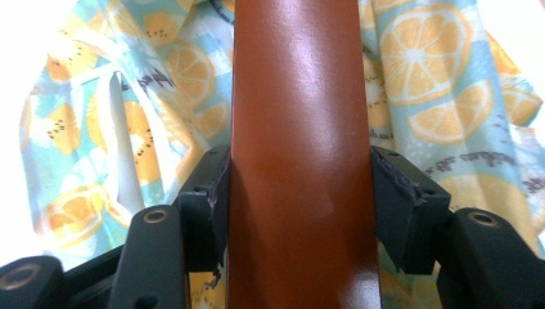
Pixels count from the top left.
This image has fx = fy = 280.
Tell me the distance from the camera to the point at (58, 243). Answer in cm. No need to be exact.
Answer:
approx. 13 centimetres
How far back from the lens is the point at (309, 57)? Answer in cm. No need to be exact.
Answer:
approx. 10 centimetres
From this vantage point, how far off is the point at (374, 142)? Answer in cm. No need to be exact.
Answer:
approx. 17 centimetres
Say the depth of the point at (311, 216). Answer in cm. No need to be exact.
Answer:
approx. 9 centimetres
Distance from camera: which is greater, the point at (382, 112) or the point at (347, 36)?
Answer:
the point at (382, 112)
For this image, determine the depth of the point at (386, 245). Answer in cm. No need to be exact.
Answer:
approx. 8 centimetres
